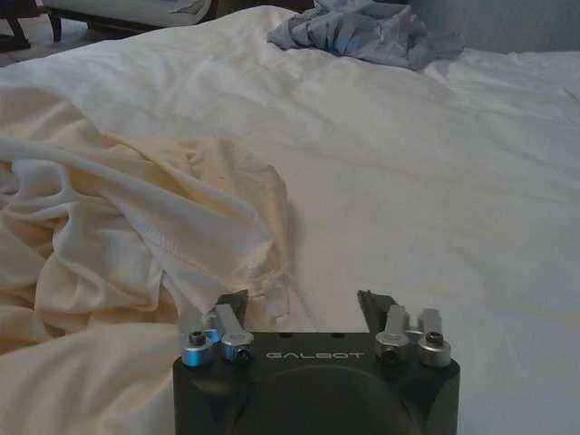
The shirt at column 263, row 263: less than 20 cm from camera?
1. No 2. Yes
1

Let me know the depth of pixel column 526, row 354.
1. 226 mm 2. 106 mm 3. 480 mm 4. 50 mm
1

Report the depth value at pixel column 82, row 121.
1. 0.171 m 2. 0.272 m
2

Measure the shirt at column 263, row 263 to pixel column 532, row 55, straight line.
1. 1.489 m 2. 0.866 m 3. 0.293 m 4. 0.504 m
1

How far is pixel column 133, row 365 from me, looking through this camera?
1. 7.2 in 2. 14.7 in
1

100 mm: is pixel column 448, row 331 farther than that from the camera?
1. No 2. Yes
2

